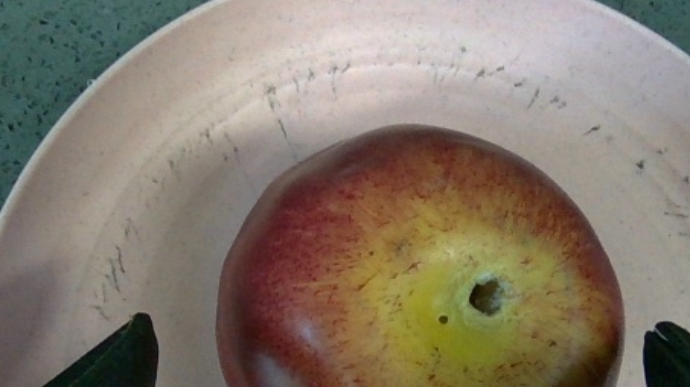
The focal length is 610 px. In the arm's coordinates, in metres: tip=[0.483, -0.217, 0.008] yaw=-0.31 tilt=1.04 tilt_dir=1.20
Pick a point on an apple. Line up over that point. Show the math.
Apple: pixel (421, 302)
Where the gripper would land: (393, 341)
Offset right in the image ≈ 0.003 m
Offset up in the image ≈ 0.004 m
Image right, in the arm's axes = (cos(yaw), sin(yaw)) = (cos(-0.31), sin(-0.31)) = (0.952, -0.305)
Image up, in the arm's axes = (-sin(yaw), cos(yaw)) = (0.305, 0.952)
Move = offset right × image right + offset up × image up = 0.003 × (0.952, -0.305) + 0.004 × (0.305, 0.952) = (0.004, 0.003) m
Target = tip + move = (0.483, -0.217) + (0.004, 0.003) = (0.487, -0.214) m
Distance to move = √(0.004² + 0.003²) = 0.005 m
Already lined up (within 0.02 m)? 0.005 < 0.02, so yes
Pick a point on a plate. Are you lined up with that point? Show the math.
Plate: pixel (122, 215)
Where the gripper would land: (393, 341)
Offset right in the image ≈ -0.061 m
Offset up in the image ≈ 0.046 m
Image right, in the arm's axes = (cos(yaw), sin(yaw)) = (cos(-0.31), sin(-0.31)) = (0.952, -0.305)
Image up, in the arm's axes = (-sin(yaw), cos(yaw)) = (0.305, 0.952)
Move = offset right × image right + offset up × image up = -0.061 × (0.952, -0.305) + 0.046 × (0.305, 0.952) = (-0.044, 0.062) m
Target = tip + move = (0.483, -0.217) + (-0.044, 0.062) = (0.439, -0.155) m
Distance to move = √((-0.044)² + 0.062²) = 0.076 m
Lined up (within 0.02 m)? 0.076 ≥ 0.02, so no
